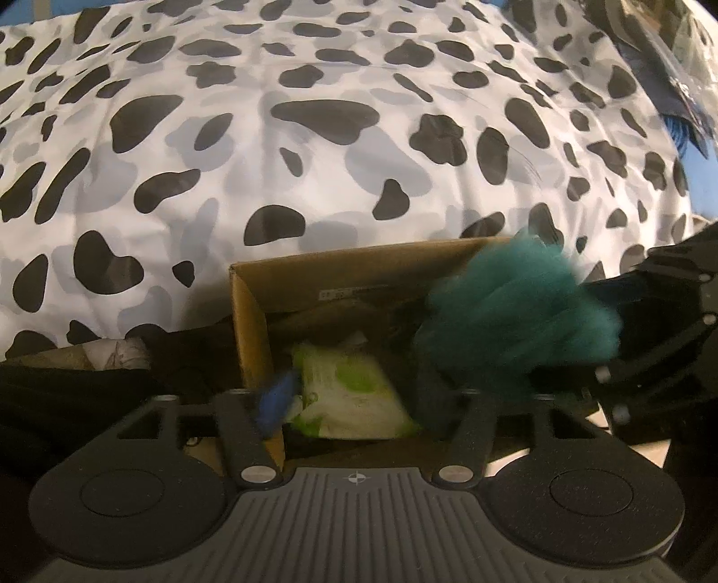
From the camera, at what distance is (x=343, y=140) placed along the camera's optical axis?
0.285 metres

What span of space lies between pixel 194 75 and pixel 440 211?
0.317m

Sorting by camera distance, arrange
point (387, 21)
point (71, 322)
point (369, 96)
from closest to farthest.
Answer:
point (71, 322)
point (369, 96)
point (387, 21)

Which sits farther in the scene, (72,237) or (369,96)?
(369,96)

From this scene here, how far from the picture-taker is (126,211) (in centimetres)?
22.4

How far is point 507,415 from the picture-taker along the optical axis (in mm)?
84

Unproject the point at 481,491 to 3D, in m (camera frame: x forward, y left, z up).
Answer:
(0.055, -0.025, -0.038)

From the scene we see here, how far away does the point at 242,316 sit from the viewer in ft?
0.685

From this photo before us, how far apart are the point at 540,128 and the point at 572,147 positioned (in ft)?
0.281

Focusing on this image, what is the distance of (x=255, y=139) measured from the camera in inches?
10.44

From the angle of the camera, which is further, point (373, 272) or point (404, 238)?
point (404, 238)

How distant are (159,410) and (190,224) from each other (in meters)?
0.199

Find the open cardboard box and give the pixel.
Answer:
(251, 314)

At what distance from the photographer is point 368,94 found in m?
0.320

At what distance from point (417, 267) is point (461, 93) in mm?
270

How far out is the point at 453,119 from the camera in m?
0.323

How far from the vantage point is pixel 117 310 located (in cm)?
25.5

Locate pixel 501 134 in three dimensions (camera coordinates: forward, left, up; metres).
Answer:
(0.332, -0.171, 0.194)
